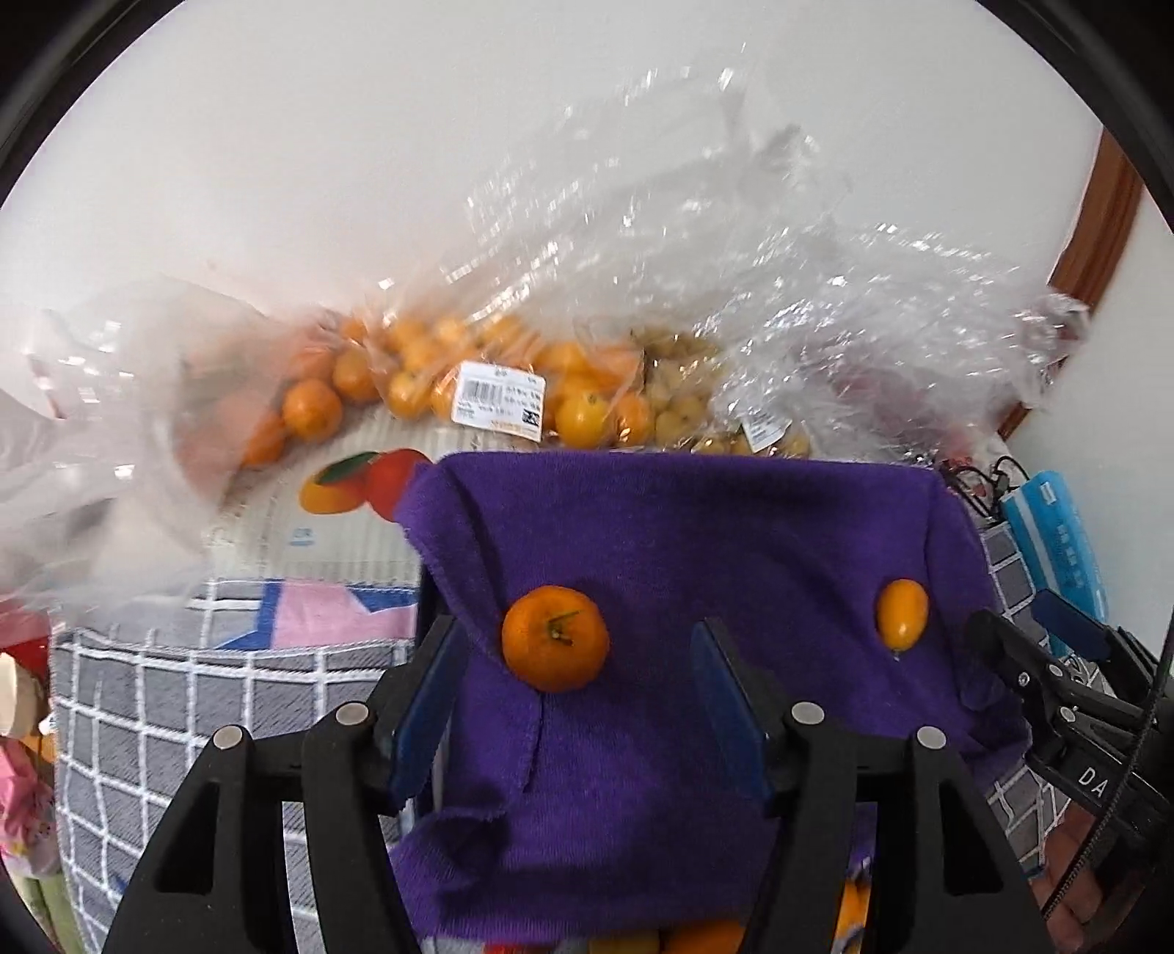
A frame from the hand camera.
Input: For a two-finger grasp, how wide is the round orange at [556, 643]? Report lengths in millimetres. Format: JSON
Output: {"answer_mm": 41}
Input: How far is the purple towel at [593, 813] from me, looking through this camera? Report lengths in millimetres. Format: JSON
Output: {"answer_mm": 154}
